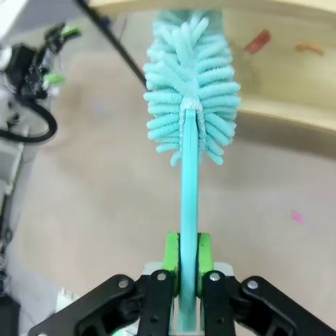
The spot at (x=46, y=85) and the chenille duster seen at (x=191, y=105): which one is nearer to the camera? The chenille duster seen at (x=191, y=105)
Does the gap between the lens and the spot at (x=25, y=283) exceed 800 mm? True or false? True
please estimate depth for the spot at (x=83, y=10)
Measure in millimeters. 179 mm
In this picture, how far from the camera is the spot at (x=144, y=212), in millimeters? 489 mm
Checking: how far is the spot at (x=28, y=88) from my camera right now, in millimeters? 389 mm
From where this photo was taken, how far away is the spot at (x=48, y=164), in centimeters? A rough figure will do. 60 cm
